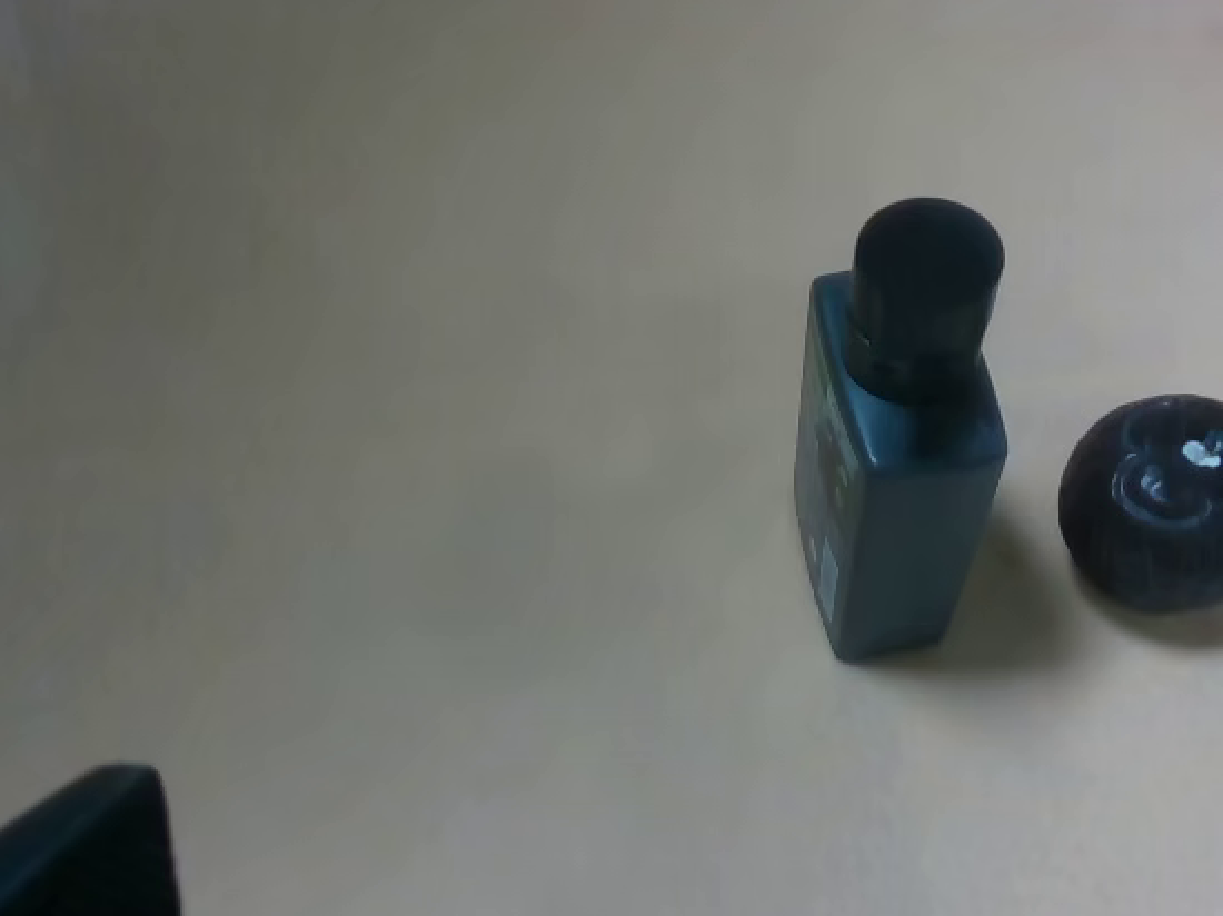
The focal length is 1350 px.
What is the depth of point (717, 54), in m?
0.524
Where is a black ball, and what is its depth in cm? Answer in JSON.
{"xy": [1175, 483], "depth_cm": 35.9}
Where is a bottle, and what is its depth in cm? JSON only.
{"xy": [903, 447], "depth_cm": 30.9}
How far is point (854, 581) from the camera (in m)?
0.351
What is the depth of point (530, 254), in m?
0.476
